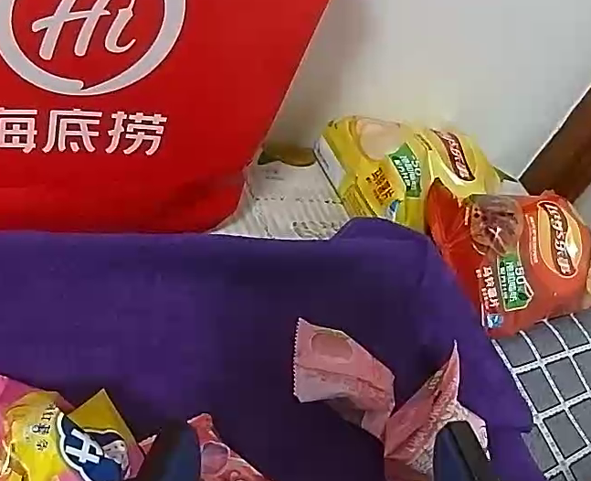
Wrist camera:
The point at [464, 251] has a depth from the camera of 39 cm.
Looking at the fuzzy purple cloth at [181, 305] and the matt red paper bag at [108, 22], the camera sits closer to the matt red paper bag.
The distance from the camera to the point at [97, 55] is 23 cm.
The point at [341, 153] sits 44 cm from the camera.
The depth of the point at [508, 457] is 29 cm.
The distance separating the matt red paper bag at [108, 22] and the point at [508, 457] is roughly 31 cm.
The z-distance from the camera to the point at [418, 302] is 36 cm.
The depth at the point at [273, 289] is 34 cm.
